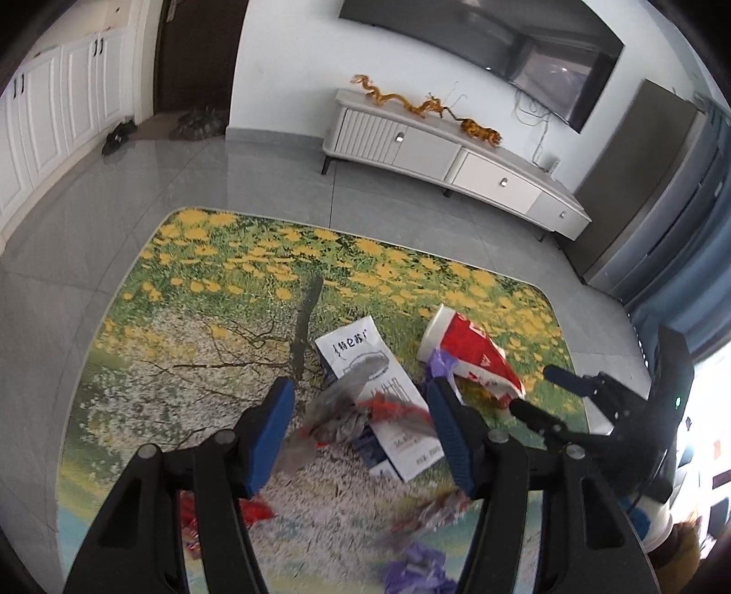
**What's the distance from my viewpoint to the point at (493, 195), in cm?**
137.8 centimeters

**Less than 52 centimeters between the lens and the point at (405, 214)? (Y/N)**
N

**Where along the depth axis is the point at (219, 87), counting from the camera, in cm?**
140.1 centimeters

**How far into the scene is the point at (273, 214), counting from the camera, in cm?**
102.0 centimeters

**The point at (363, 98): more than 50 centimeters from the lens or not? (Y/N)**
Y

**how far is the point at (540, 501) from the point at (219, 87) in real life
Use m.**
2.541 meters

